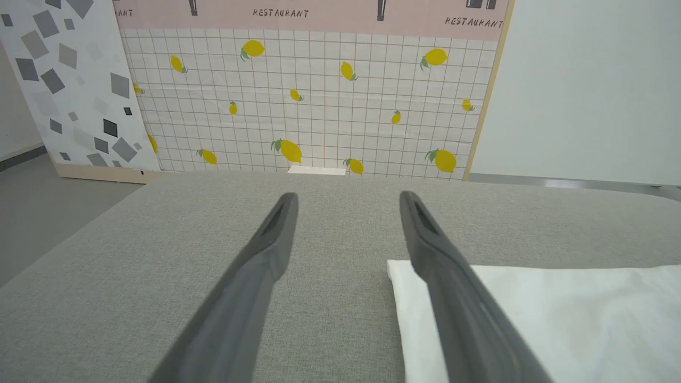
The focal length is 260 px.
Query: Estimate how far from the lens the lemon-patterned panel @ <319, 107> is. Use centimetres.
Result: 94.7 cm, roughly.
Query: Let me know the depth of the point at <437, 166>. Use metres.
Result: The depth is 1.019 m.
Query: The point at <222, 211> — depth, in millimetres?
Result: I'd estimate 381 mm.
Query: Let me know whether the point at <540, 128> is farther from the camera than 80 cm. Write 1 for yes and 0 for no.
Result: 1
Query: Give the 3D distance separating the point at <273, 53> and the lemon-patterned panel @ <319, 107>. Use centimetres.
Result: About 23.2 cm, straight-line.
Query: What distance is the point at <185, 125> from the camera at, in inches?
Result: The point at <185, 125> sits about 40.3 in away.
